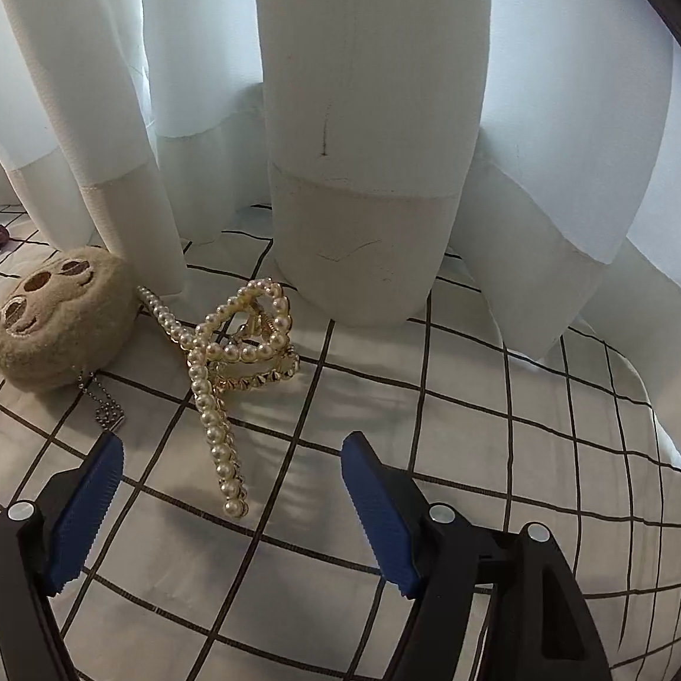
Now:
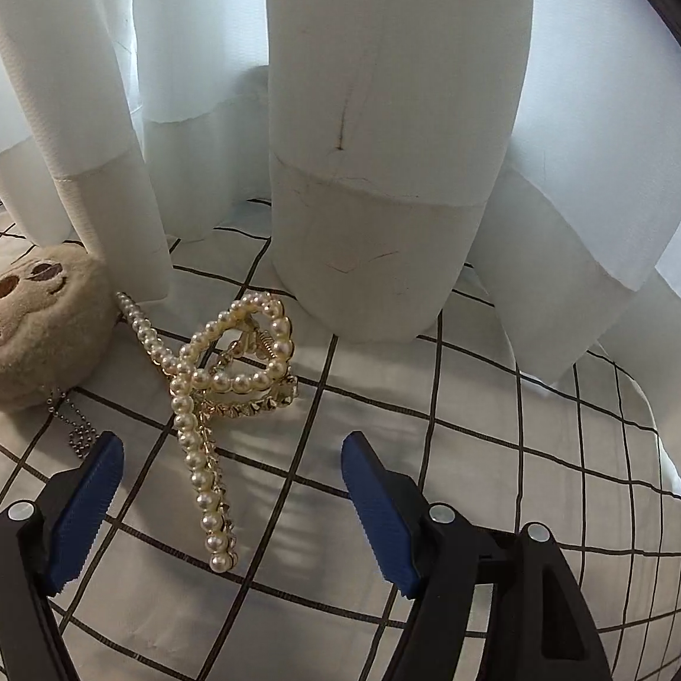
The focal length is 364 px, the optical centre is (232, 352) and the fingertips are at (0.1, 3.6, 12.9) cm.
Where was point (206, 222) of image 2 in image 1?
[214, 226]
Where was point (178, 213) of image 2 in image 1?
[188, 218]
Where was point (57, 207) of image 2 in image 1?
[80, 213]
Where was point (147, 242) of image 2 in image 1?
[163, 243]
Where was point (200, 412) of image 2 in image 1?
[214, 386]
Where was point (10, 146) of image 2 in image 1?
[35, 159]
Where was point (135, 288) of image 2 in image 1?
[153, 283]
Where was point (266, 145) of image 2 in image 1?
[265, 155]
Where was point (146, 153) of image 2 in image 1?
[160, 164]
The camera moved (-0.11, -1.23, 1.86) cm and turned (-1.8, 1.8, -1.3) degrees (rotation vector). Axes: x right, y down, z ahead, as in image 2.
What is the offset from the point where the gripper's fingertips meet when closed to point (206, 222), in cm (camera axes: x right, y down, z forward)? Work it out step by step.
In image 1: (214, 226)
Lens distortion: small
Without the rotation = (214, 226) rotated by (1.8, -1.8, 1.3) degrees = (205, 212)
Parallax in y = 212 − 222 = -10 px
Pixels from centre = 212 − 352 = -140 px
Depth = (focal length × move down − pixels from centre × move ahead) / parallax = (364 × (-1.23) − (-140) × 1.86) / (-10) = (-447.72 − (-260.4)) / (-10) = -187.32 / (-10) = 18.7 cm
Right of the camera ≈ -1.4 cm
Down from the camera ≈ -7.0 cm
From the fingertips = (right, down, depth) − fingertips = (-1.4, -7.0, 18.7) − (0.1, 3.6, 12.9) = (-1.5, -10.6, 5.8) cm
Between the fingers? no
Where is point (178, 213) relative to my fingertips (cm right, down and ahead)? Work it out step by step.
In image 1: (188, 218)
Lens distortion: too large to triangulate
Depth by eye ≈ 17.6 cm
Right of the camera ≈ -2.8 cm
Down from the camera ≈ -7.2 cm
From the fingertips = (right, down, depth) − fingertips = (-2.8, -7.2, 17.6) − (0.1, 3.6, 12.9) = (-2.9, -10.8, 4.7) cm
Between the fingers? no
